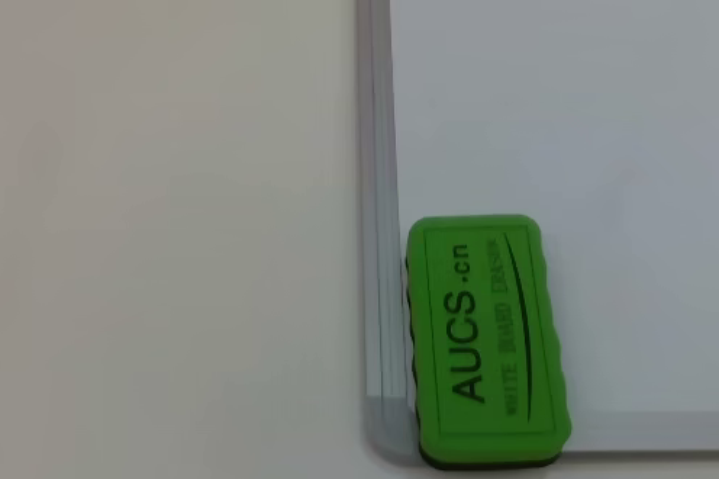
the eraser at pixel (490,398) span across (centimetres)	5.9
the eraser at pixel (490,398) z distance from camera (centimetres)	35.0
